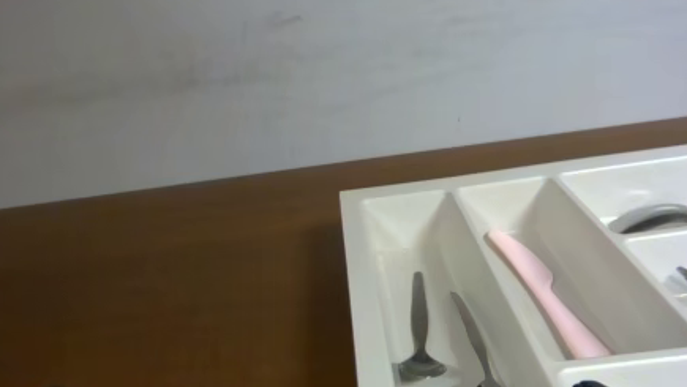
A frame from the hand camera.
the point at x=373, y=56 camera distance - 0.573 m
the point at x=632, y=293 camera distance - 0.302 m
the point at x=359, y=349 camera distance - 0.266 m
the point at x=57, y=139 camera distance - 0.587 m
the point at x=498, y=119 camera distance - 0.609 m
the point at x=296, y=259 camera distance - 0.443 m
